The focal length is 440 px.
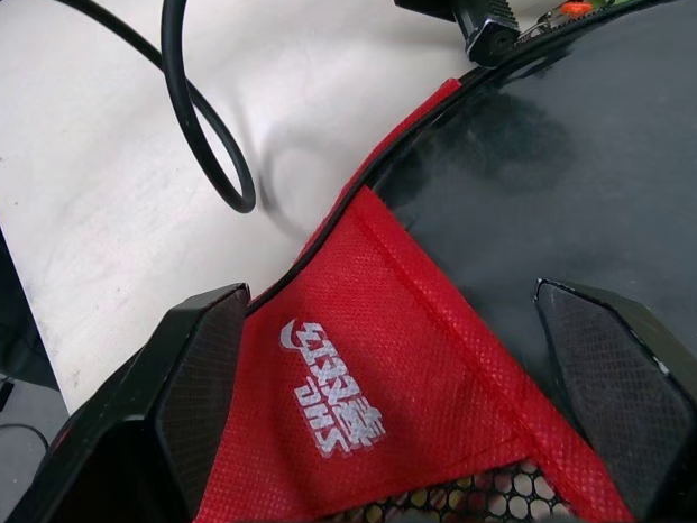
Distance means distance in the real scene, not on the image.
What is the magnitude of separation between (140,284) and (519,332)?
0.446 ft

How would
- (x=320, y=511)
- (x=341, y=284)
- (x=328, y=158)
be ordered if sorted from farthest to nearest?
(x=328, y=158) > (x=341, y=284) > (x=320, y=511)

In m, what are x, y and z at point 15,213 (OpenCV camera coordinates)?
(-0.170, -0.024, 0.220)

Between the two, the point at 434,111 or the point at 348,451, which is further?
the point at 434,111

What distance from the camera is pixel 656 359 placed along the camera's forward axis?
6.6cm

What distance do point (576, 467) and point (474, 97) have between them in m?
0.118

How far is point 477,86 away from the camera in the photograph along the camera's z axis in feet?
0.505

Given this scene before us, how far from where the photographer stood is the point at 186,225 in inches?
7.01

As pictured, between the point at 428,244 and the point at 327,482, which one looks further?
the point at 428,244

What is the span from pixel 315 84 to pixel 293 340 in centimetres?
13.2

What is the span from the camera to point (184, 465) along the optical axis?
65mm

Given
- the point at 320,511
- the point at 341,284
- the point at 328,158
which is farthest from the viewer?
the point at 328,158

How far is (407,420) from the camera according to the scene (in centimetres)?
9.9

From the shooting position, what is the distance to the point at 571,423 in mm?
94

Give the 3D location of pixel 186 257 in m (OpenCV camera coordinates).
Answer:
(-0.062, -0.002, 0.168)

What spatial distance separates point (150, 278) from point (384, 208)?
9.6 cm

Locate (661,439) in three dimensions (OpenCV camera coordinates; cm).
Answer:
(4.6, 2.6, 6.4)

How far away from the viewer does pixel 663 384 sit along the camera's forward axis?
6.4cm

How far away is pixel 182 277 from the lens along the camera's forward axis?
0.163m

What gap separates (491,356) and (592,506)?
33 millimetres

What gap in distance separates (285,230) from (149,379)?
10.0cm

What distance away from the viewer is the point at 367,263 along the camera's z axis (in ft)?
0.413

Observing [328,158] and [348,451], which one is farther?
[328,158]
